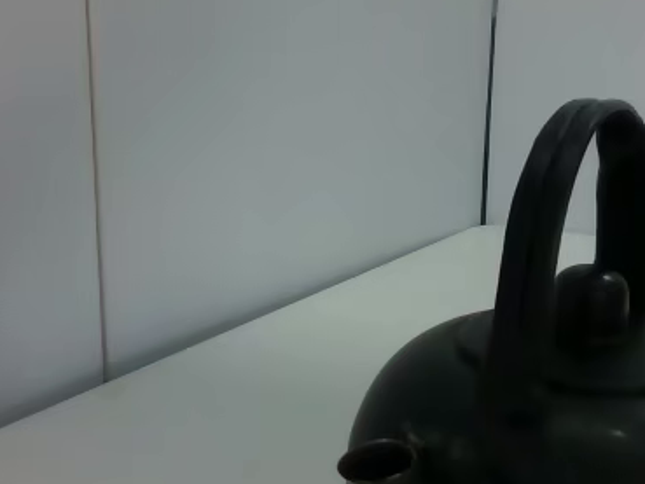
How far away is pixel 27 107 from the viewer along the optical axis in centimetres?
46.9

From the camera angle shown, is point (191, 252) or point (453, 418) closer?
point (453, 418)

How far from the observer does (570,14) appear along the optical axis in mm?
810

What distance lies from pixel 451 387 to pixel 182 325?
309 millimetres

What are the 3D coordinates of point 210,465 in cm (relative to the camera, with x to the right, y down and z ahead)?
(-4.6, 9.2, 43.4)

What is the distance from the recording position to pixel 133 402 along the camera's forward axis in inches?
19.61

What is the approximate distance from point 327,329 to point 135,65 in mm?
189

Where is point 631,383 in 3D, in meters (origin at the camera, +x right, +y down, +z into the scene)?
(0.080, 0.037, 0.285)

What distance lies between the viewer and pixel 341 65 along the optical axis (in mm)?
673

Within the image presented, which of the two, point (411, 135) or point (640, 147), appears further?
point (411, 135)

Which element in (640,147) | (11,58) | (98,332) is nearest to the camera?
(640,147)

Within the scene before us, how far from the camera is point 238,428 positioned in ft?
1.543

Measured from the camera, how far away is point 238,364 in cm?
55.3

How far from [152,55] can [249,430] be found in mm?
195

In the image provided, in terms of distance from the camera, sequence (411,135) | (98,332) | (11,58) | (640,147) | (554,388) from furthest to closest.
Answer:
(411,135) > (98,332) > (11,58) > (640,147) > (554,388)

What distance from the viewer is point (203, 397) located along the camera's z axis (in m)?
0.507

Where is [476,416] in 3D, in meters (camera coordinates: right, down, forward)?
(0.040, 0.046, 0.283)

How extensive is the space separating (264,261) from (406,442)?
0.357 metres

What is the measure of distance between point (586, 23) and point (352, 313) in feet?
1.028

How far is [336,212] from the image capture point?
27.41 inches

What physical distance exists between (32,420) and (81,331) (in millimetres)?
57

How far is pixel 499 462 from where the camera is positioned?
27.5 centimetres

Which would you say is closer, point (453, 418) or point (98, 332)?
point (453, 418)
